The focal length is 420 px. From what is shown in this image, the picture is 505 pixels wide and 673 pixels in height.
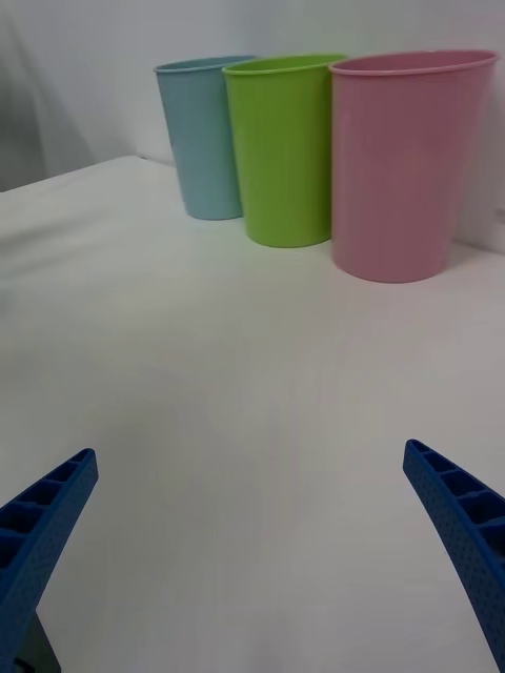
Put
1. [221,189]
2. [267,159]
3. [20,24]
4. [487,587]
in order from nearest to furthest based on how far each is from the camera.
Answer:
[487,587] < [267,159] < [221,189] < [20,24]

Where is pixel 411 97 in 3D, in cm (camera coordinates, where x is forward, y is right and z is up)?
(37.0, 14.8, 22.0)

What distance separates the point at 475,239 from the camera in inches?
21.54

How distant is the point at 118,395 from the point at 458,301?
373mm

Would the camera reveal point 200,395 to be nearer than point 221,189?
Yes

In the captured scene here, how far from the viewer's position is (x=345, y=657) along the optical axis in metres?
0.22

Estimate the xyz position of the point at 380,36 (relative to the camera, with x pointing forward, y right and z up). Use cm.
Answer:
(51.3, 16.6, 38.2)

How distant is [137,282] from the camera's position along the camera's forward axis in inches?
21.85

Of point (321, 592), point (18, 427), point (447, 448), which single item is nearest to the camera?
point (321, 592)

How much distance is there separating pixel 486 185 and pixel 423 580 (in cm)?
46.8

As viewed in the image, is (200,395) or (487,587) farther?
(200,395)

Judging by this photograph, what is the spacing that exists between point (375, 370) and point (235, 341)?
144 millimetres

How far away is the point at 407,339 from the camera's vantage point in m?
0.41

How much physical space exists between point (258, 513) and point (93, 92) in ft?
3.93

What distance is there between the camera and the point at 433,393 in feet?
1.16

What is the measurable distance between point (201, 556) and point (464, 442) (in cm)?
21.0

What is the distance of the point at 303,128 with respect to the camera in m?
0.49

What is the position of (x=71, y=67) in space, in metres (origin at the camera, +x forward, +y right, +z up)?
(1.117, -0.485, 0.745)

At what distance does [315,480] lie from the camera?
0.985ft

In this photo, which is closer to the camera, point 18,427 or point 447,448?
point 447,448

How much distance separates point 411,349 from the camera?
399 mm

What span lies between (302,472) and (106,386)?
207mm

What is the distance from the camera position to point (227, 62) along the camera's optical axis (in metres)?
0.68
